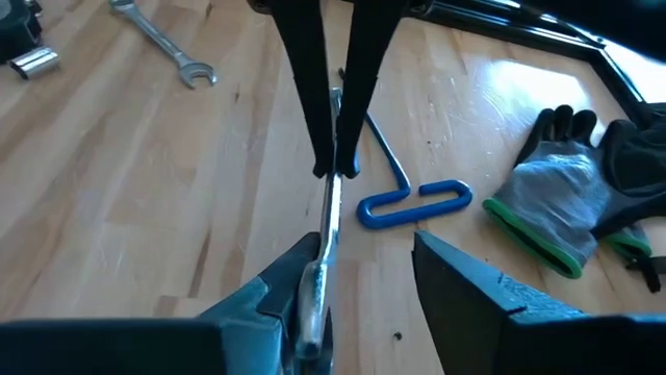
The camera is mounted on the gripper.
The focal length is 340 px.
After a 110 millimeters push forward along its pointing axis, is the end effector still shy of the blue-handled hex key seen at [417, 203]? Return a boolean.
Answer: True
The gripper must shift which way to line up with the blue-handled hex key seen at [417, 203], left or right? Answer in a sentence.
Answer: I'm going with right.
